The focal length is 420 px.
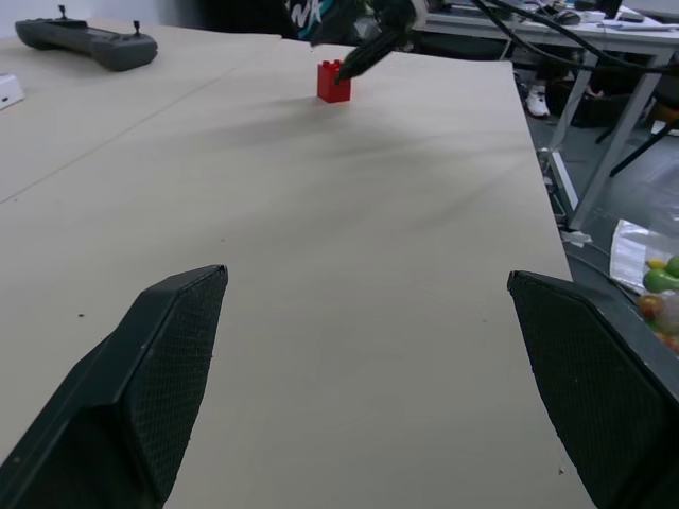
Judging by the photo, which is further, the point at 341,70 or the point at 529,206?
the point at 341,70

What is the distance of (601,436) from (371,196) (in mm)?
271

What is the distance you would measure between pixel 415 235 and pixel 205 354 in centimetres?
21.9

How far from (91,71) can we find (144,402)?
65.5cm

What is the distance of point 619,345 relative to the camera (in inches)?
2.55

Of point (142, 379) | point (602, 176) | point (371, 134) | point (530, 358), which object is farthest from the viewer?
point (602, 176)

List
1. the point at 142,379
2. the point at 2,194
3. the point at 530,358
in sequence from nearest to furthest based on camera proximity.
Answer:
the point at 142,379, the point at 530,358, the point at 2,194

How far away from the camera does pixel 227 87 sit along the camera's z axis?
20.76 inches

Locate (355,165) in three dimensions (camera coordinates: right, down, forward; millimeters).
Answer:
(14, -79, 367)

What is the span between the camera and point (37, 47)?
0.622 m

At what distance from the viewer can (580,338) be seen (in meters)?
0.073

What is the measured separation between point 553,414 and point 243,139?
378 millimetres

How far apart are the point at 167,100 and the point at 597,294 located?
0.512 metres

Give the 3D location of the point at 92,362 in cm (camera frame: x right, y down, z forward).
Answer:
(-3.7, 1.6, 6.1)

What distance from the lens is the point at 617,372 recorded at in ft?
0.211

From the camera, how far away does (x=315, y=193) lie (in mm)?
328

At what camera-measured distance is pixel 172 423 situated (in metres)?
0.069

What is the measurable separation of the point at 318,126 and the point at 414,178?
139 mm

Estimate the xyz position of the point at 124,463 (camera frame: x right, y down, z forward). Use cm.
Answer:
(-3.1, 3.0, 6.0)

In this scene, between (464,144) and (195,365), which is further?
(464,144)

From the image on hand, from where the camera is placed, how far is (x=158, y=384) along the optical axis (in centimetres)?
6.5

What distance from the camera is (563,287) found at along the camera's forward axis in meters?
0.081

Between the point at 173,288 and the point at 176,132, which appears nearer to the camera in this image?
the point at 173,288
